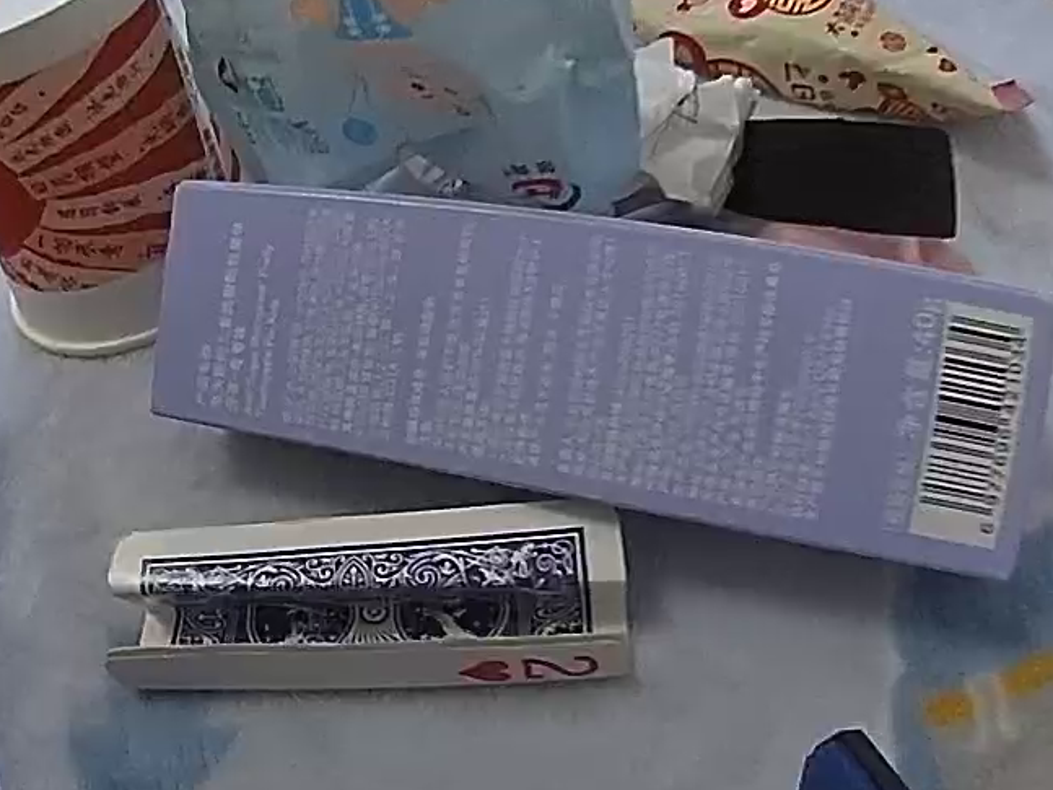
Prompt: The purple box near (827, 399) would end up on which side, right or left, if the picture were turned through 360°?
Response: Right.

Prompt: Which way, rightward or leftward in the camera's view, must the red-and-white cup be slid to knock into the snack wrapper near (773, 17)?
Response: Rightward.

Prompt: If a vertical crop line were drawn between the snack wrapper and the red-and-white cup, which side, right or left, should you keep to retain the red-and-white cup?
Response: Left.

